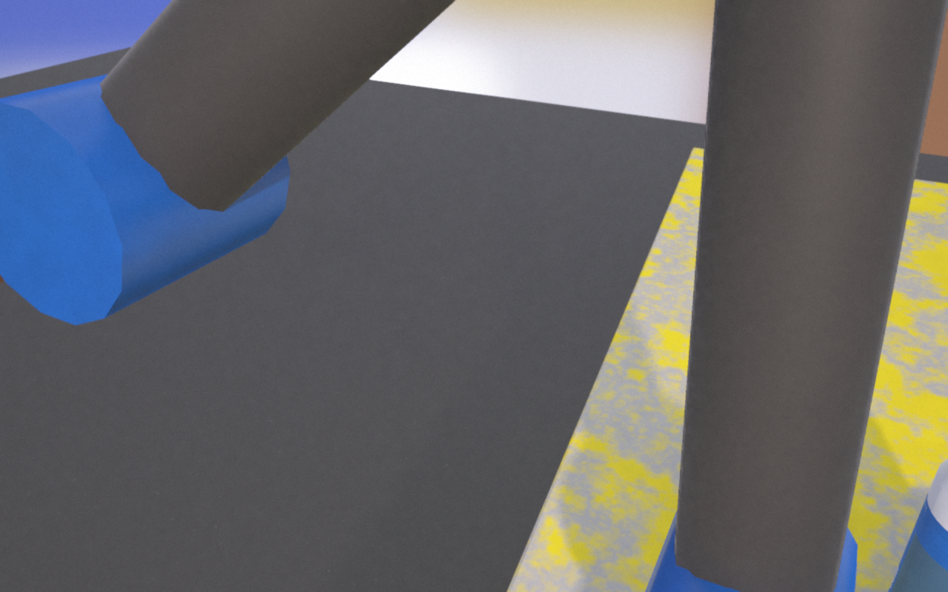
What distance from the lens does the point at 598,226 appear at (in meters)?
3.114

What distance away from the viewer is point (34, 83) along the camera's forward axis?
4.630 meters

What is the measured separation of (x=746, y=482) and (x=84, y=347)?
227.0cm

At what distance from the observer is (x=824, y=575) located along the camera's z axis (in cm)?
26.5

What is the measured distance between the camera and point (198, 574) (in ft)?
4.992

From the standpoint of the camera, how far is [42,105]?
0.768ft

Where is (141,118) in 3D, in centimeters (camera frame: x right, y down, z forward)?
(-10.0, -5.3, 23.9)

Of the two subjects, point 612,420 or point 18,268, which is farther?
point 612,420

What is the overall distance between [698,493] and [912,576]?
19.5cm

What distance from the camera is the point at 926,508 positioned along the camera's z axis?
378 millimetres

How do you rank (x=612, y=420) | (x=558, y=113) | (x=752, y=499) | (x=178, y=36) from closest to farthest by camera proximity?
(x=178, y=36) → (x=752, y=499) → (x=612, y=420) → (x=558, y=113)

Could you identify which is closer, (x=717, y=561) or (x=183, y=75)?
(x=183, y=75)

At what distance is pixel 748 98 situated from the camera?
0.206 metres

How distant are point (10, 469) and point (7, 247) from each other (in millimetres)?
1770

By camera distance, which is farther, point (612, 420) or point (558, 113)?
point (558, 113)

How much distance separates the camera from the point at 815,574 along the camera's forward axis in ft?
0.860

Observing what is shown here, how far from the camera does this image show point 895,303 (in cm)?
75.5

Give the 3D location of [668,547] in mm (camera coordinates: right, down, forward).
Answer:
(75, 97, 309)

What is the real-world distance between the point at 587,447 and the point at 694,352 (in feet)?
1.000

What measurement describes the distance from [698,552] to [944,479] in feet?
0.552

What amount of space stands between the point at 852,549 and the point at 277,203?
0.258 meters

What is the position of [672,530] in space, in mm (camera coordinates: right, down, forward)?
(80, 95, 323)

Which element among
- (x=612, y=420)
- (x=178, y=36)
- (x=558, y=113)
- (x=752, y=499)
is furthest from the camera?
(x=558, y=113)
